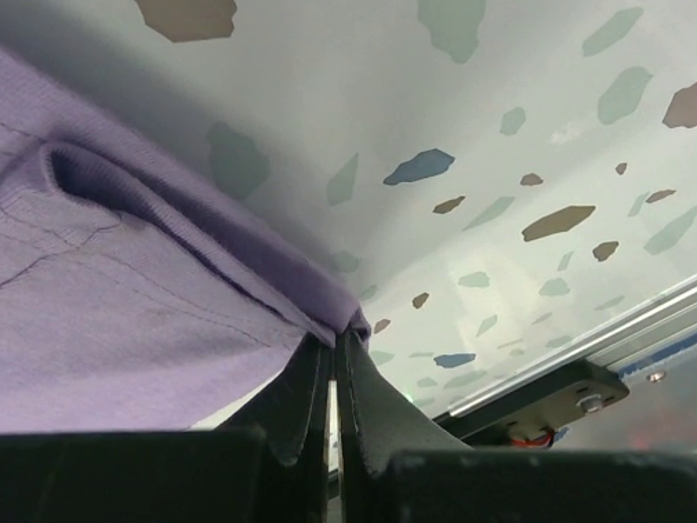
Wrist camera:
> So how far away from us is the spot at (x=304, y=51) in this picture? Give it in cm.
9.1 centimeters
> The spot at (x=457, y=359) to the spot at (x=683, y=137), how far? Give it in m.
0.116 meters
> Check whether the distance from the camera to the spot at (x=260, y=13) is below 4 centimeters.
nope
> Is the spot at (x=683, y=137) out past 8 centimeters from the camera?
yep
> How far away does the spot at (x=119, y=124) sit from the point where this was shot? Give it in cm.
9.0 centimeters
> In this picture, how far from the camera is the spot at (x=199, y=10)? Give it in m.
0.081 meters
